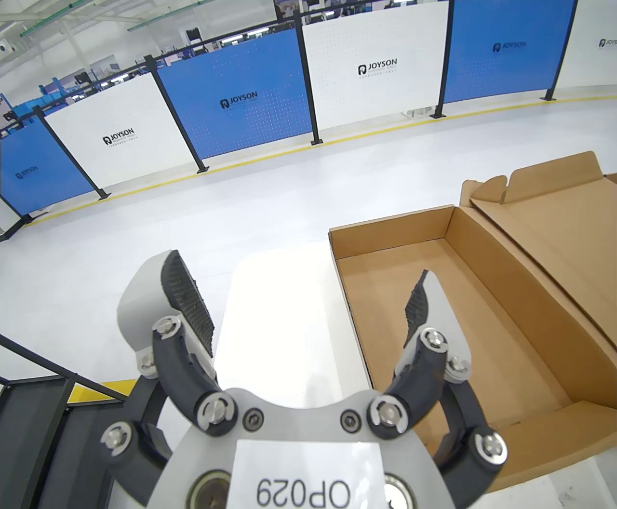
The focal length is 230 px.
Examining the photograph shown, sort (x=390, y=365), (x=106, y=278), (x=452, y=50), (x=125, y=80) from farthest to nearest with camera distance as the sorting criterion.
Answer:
(x=452, y=50), (x=125, y=80), (x=106, y=278), (x=390, y=365)

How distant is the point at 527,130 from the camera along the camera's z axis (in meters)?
2.183

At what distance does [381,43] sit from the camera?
7.303 ft

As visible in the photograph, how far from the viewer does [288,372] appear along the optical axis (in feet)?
0.951

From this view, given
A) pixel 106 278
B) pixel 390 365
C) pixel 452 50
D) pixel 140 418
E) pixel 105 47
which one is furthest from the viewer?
pixel 105 47

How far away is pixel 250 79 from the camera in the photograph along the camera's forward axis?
2.242 meters

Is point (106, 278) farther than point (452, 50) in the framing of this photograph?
No

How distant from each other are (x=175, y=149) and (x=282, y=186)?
1.411 meters

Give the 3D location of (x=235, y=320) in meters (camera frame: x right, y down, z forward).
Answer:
(-0.095, 0.101, 0.359)

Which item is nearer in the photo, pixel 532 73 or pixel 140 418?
pixel 140 418

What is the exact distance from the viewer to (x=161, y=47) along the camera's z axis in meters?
2.921

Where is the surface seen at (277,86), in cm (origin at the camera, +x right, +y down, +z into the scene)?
(-19.6, -175.5, 232.4)

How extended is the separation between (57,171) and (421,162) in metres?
3.903

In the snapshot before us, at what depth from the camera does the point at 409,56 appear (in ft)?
7.683

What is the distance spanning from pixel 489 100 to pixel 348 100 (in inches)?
75.28

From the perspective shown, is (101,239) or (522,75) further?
(522,75)

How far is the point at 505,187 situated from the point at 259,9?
4.047 meters

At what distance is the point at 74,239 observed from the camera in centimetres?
219.7

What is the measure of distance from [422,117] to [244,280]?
3350mm

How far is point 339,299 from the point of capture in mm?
353

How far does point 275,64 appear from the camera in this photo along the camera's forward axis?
7.215 feet

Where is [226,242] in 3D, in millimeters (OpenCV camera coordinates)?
(-534, -100, 1742)

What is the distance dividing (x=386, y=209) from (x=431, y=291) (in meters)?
1.738
